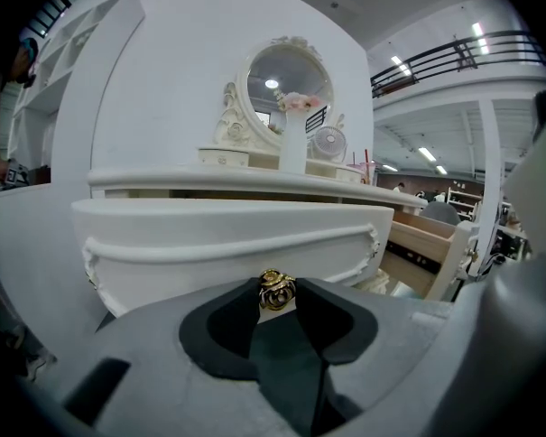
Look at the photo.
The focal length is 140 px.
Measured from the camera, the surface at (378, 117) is 219 centimeters away.
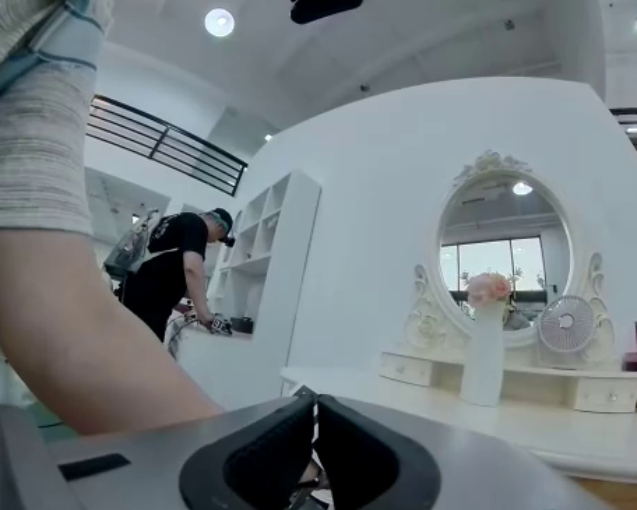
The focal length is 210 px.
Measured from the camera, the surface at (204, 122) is 360 centimeters away.
